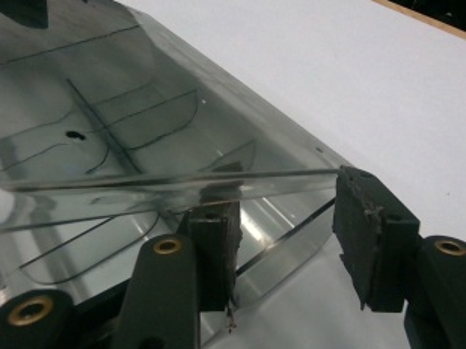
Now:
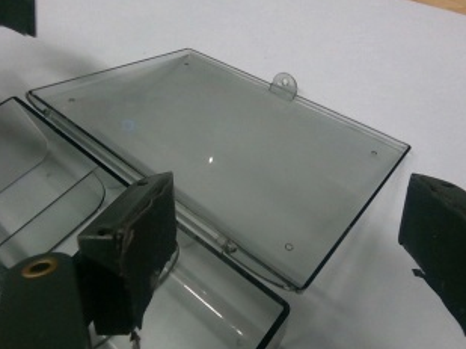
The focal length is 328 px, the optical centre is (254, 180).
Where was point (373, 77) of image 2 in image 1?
[425, 88]
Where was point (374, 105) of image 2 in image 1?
[424, 106]
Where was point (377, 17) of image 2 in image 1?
[436, 47]
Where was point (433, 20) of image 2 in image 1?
out of view
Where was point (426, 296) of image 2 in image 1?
hidden
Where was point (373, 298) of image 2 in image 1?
hidden
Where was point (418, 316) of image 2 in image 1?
hidden
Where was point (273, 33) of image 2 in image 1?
[344, 41]
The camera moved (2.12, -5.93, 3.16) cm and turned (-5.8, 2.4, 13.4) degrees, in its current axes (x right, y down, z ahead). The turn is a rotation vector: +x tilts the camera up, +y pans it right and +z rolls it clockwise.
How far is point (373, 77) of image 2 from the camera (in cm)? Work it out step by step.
In image 1: (425, 88)
Lens distortion: small
Corrected for the turn = (425, 88) rotated by (5.8, -2.4, -13.4) degrees = (384, 17)
Disparity in y = 17 − 77 = -60 px
Pixels from centre = 17 − 180 = -163 px
Depth = (focal length × move down − pixels from centre × move ahead) / disparity = (328 × (-5.93) − (-163) × 3.16) / (-60) = (-1945.04 − (-515.08)) / (-60) = -1429.96 / (-60) = 23.8 cm
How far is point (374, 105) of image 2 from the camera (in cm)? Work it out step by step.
In image 1: (424, 106)
Lens distortion: small
Corrected for the turn = (424, 106) rotated by (5.8, -2.4, -13.4) degrees = (387, 35)
Disparity in y = 35 − 105 = -70 px
Pixels from centre = 35 − 180 = -145 px
Depth = (focal length × move down − pixels from centre × move ahead) / disparity = (328 × (-5.93) − (-145) × 3.16) / (-70) = (-1945.04 − (-458.2)) / (-70) = -1486.84 / (-70) = 21.2 cm
